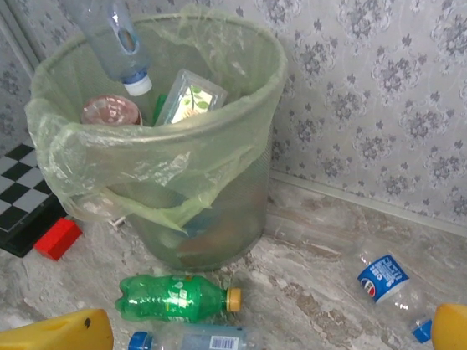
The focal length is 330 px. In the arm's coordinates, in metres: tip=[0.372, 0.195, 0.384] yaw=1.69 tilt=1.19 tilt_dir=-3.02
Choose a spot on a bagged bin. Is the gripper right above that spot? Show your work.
Bagged bin: at (161, 175)
Going straight down, the gripper lands: below the picture
Gap right in the picture ≈ -0.094 m
Gap up in the picture ≈ 0.170 m
Picture right, in the arm's axes = (cos(yaw), sin(yaw)) = (cos(1.69), sin(1.69)) = (-0.119, 0.993)
Picture up, in the arm's axes = (-sin(yaw), cos(yaw)) = (-0.993, -0.119)
Move = gap right · picture right + gap up · picture up = -0.094 · (-0.119, 0.993) + 0.170 · (-0.993, -0.119) = (-0.158, -0.114) m
New position = tip + move = (0.372, 0.195) + (-0.158, -0.114) = (0.214, 0.081) m
Length of the move = √((-0.158)² + (-0.114)²) = 0.195 m
Lined up (within 0.02 m)? 0.195 ≥ 0.02, so no
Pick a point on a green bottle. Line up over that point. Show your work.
Green bottle: at (188, 299)
Going straight down, the gripper lands: below the picture
Gap right in the picture ≈ -0.106 m
Gap up in the picture ≈ 0.153 m
Picture right, in the arm's axes = (cos(yaw), sin(yaw)) = (cos(1.69), sin(1.69)) = (-0.119, 0.993)
Picture up, in the arm's axes = (-sin(yaw), cos(yaw)) = (-0.993, -0.119)
Move = gap right · picture right + gap up · picture up = -0.106 · (-0.119, 0.993) + 0.153 · (-0.993, -0.119) = (-0.139, -0.123) m
New position = tip + move = (0.372, 0.195) + (-0.139, -0.123) = (0.233, 0.072) m
Length of the move = √((-0.139)² + (-0.123)²) = 0.186 m
Lined up before moving (within 0.02 m)? 0.186 ≥ 0.02, so no
